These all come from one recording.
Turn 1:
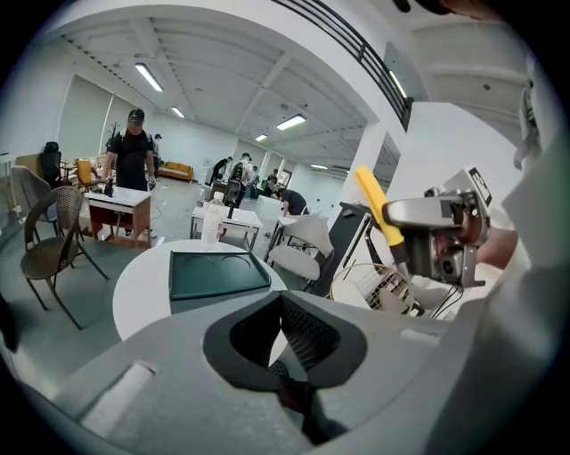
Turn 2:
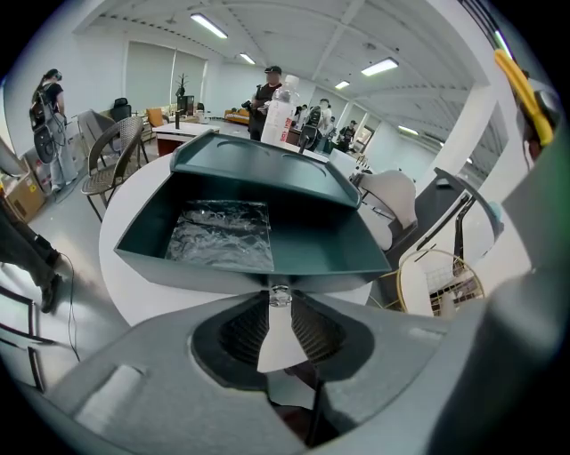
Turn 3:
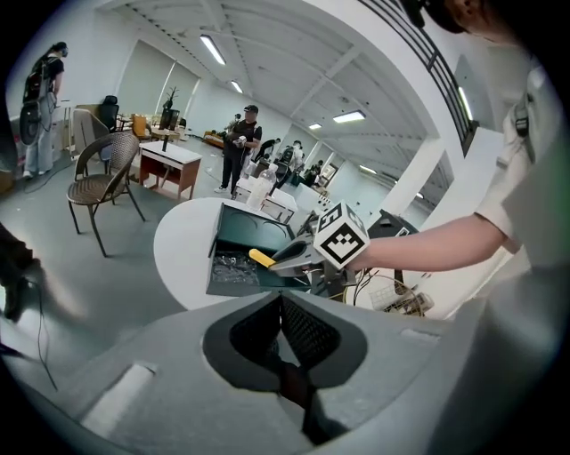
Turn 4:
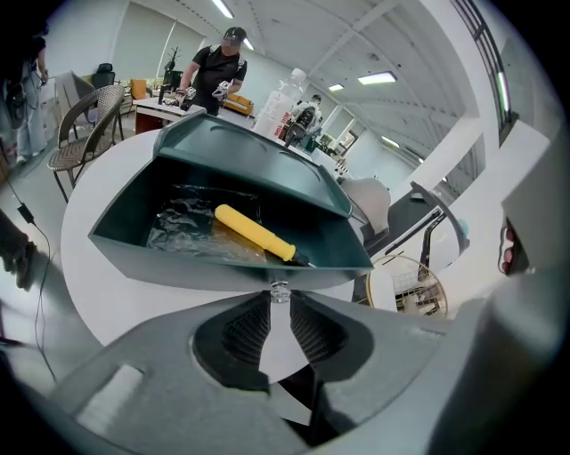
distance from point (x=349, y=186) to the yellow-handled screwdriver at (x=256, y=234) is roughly 1.043 metres
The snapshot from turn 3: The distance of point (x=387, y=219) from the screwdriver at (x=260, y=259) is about 1.347 metres.
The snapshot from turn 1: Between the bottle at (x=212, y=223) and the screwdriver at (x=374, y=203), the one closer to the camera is the screwdriver.
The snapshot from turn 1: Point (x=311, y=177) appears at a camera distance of 5.203 metres.
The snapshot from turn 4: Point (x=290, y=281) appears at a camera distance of 0.122 metres.
